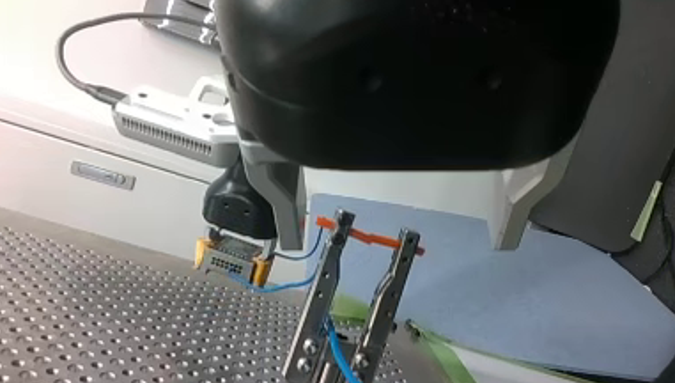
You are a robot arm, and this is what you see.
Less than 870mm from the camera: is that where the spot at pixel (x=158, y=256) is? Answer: Yes.
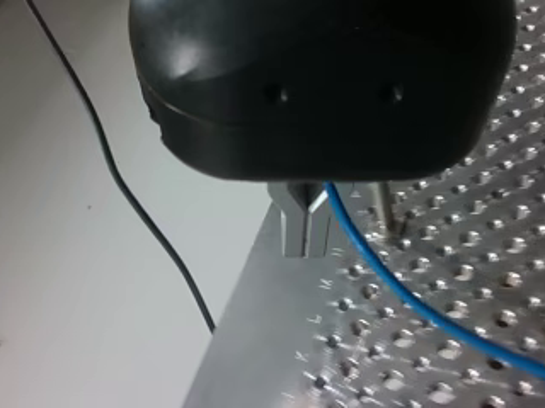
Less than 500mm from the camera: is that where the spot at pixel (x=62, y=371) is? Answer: No.
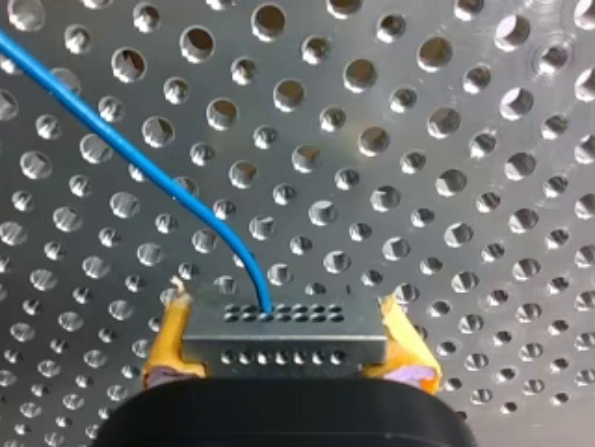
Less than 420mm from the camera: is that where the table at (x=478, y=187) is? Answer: Yes.
